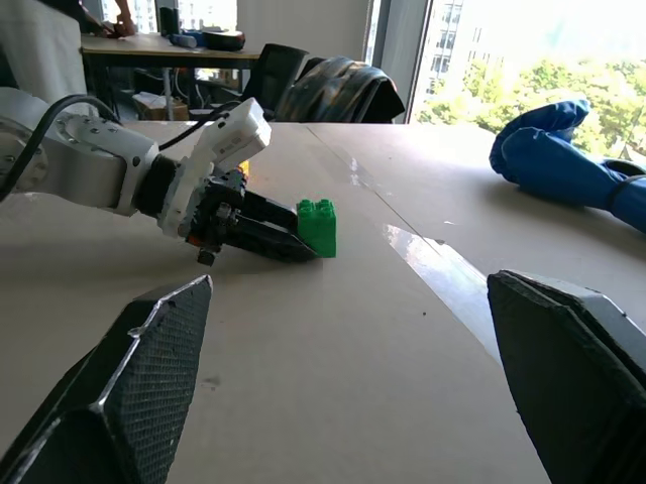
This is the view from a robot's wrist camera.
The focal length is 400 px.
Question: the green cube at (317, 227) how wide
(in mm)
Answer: 34

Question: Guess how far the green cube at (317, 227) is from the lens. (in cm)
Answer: 34.2

